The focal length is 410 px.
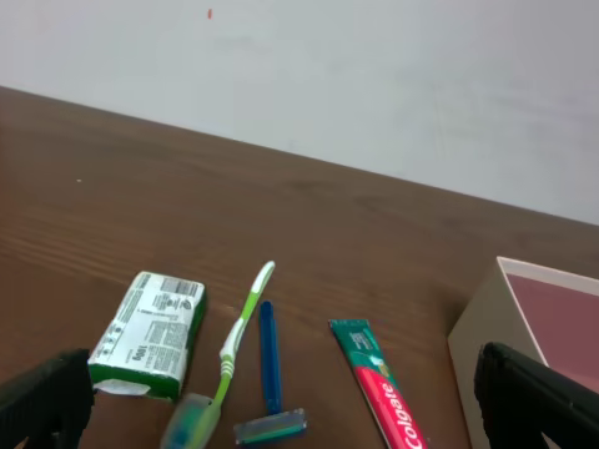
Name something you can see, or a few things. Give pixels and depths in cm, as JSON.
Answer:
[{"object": "toothpaste tube", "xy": [384, 398], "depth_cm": 27.0}]

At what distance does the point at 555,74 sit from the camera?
1.724ft

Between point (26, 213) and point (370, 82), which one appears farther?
point (370, 82)

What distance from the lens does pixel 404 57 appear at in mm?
532

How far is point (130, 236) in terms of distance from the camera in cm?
37.8

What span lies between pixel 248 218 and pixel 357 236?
4.89 inches

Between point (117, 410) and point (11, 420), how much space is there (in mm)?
199

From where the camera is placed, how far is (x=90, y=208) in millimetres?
400

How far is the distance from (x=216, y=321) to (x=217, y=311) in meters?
0.01

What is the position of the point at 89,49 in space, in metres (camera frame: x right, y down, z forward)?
(-0.306, -0.255, 0.568)

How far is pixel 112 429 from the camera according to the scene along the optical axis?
22.8cm

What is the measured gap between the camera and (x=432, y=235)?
19.81 inches

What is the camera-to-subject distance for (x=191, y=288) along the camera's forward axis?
29.9cm

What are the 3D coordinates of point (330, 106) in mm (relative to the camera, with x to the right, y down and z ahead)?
(42, -167, 577)

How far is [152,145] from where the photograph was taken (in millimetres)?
551

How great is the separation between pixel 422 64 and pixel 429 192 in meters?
0.18

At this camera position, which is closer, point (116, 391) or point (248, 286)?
point (116, 391)

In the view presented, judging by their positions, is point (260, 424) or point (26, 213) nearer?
point (260, 424)
